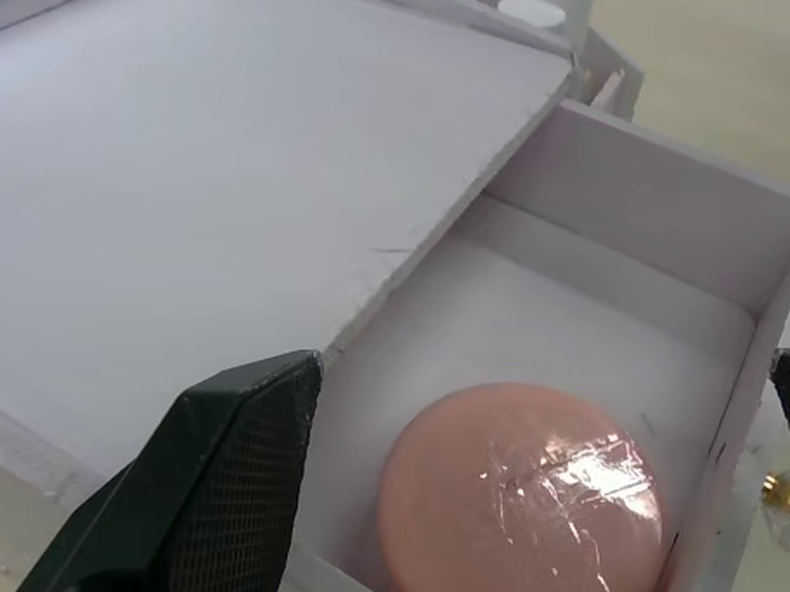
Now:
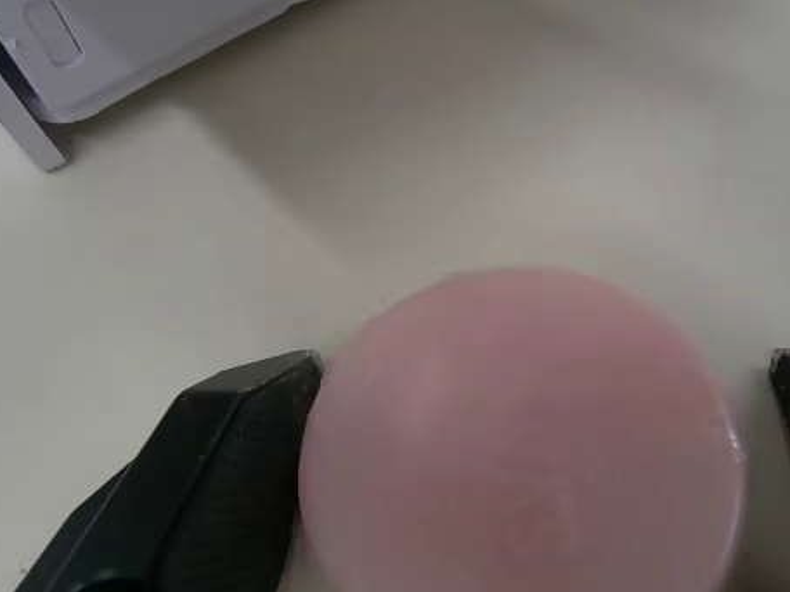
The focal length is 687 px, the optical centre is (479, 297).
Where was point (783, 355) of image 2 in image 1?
on the gripper
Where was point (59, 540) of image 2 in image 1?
on the gripper
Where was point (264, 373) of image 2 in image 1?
on the gripper
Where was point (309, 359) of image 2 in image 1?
on the gripper
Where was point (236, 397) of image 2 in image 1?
on the gripper
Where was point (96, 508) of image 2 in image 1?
on the gripper
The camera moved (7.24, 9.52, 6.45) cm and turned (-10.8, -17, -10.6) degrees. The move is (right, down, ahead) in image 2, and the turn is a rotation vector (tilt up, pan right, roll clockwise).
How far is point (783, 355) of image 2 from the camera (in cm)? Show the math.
Same point in image 1: it moves with the camera, so can't triangulate
Depth ≈ 9.6 cm
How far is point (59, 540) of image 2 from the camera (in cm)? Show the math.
Same point in image 1: it moves with the camera, so can't triangulate
Depth ≈ 6.0 cm
